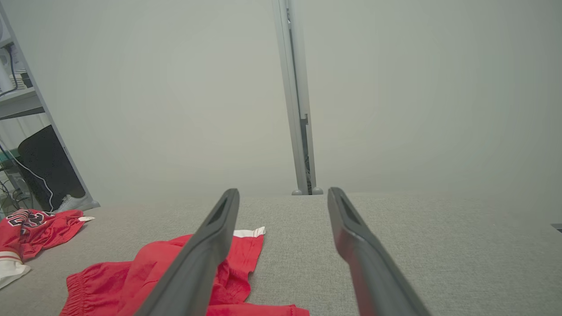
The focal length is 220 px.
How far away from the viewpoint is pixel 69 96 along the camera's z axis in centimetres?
82.3

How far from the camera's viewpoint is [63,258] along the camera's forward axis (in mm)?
360

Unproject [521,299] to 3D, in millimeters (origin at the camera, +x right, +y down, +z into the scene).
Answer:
(236, 138, 192)

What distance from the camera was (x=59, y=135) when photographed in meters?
0.893

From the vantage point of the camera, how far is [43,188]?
1.208 meters

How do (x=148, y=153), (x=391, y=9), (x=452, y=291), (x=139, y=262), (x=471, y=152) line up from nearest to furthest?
(x=452, y=291)
(x=139, y=262)
(x=391, y=9)
(x=471, y=152)
(x=148, y=153)

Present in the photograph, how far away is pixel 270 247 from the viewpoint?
0.313 meters

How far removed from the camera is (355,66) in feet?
2.079

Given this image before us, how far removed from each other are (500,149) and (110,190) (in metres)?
1.425

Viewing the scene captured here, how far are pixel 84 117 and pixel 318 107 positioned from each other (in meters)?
0.884

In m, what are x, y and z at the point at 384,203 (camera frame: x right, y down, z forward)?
(0.191, 0.085, 0.399)

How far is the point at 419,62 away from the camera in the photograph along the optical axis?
0.598 metres

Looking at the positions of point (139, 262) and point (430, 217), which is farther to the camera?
point (430, 217)

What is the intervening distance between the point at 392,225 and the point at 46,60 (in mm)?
1223

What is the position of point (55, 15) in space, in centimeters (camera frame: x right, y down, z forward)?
(-76.1, -48.4, 73.3)

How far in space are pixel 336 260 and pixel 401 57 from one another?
0.576 m

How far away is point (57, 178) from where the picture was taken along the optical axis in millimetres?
1229

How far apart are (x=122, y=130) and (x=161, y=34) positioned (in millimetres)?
383

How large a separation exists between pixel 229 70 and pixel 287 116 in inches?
8.94

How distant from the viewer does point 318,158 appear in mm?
741

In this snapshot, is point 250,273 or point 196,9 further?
point 196,9

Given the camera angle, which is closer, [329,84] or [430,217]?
[430,217]

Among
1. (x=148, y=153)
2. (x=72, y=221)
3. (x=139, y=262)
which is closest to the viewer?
(x=139, y=262)
